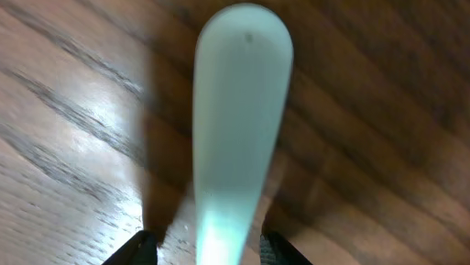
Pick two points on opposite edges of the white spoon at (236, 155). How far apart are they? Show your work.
Real size ≈ 2.1 cm
Opposite edges: (193, 152), (270, 158)
Size in the image = √((270 - 193)² + (158 - 152)²) = 77 px
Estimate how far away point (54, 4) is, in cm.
6.9
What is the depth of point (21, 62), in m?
0.075
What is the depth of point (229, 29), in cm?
6.7
